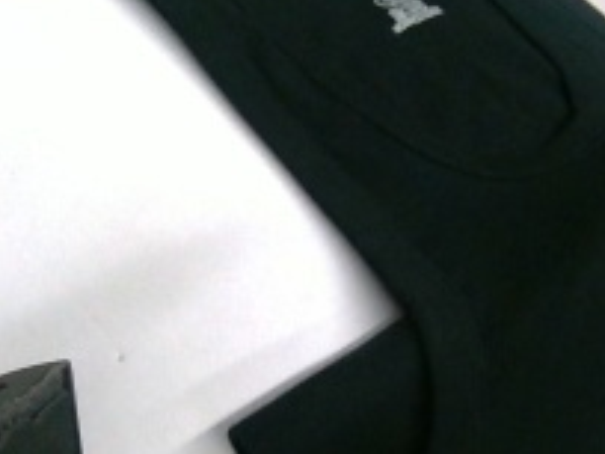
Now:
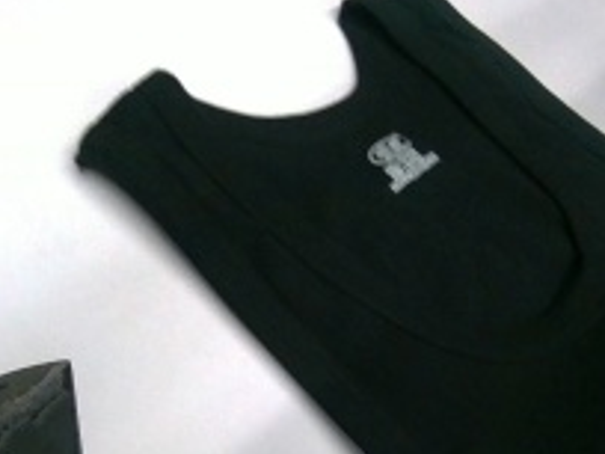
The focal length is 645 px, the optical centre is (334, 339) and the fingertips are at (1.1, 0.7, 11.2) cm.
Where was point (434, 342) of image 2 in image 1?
[420, 152]
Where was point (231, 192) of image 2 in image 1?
[235, 0]
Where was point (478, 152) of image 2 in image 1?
[482, 13]
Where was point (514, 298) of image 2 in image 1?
[504, 133]
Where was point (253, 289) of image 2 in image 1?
[247, 79]
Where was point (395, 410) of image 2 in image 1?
[375, 196]
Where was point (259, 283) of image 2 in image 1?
[254, 75]
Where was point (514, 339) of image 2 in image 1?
[500, 164]
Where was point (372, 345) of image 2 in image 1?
[358, 143]
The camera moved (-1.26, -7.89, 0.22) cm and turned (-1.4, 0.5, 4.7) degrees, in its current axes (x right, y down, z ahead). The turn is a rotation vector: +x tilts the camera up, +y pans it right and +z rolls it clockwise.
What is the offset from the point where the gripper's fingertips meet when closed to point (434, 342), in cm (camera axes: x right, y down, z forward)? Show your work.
In image 1: (420, 152)
Lens distortion: small
Corrected for the turn = (420, 152) rotated by (1.4, -0.5, -4.7) degrees = (399, 129)
Disparity in y = 129 - 342 = -213 px
Pixels from centre = 129 - 339 = -210 px
Depth = (focal length × move down - pixels from centre × move ahead) / disparity = (645 × (-7.89) - (-210) × 0.22) / (-213) = (-5089.05 - (-46.2)) / (-213) = -5042.85 / (-213) = 23.7 cm
Right of the camera = (x - centre x) × depth / focal length = (434 - 334) × 23.7 / 645 = 3.7 cm
Down from the camera = (y - centre y) × depth / focal length = (342 - 339) × 23.7 / 645 = 0.1 cm
Offset = (right, down, depth) - fingertips = (3.7, 0.1, 23.7) - (1.1, 0.7, 11.2) = (2.6, -0.6, 12.5) cm
Between the fingers? no
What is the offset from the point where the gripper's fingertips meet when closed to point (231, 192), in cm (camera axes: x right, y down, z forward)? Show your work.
In image 1: (235, 0)
Lens distortion: small
Corrected for the turn = (235, 0) rotated by (1.4, -0.5, -4.7) degrees = (199, -11)
Disparity in y = -11 - 192 = -203 px
Pixels from centre = -11 - 339 = -350 px
Depth = (focal length × move down - pixels from centre × move ahead) / disparity = (645 × (-7.89) - (-350) × 0.22) / (-203) = (-5089.05 - (-77)) / (-203) = -5012.05 / (-203) = 24.7 cm
Right of the camera = (x - centre x) × depth / focal length = (231 - 334) × 24.7 / 645 = -3.9 cm
Down from the camera = (y - centre y) × depth / focal length = (192 - 339) × 24.7 / 645 = -5.6 cm
Offset = (right, down, depth) - fingertips = (-3.9, -5.6, 24.7) - (1.1, 0.7, 11.2) = (-5.0, -6.3, 13.5) cm
Between the fingers? no
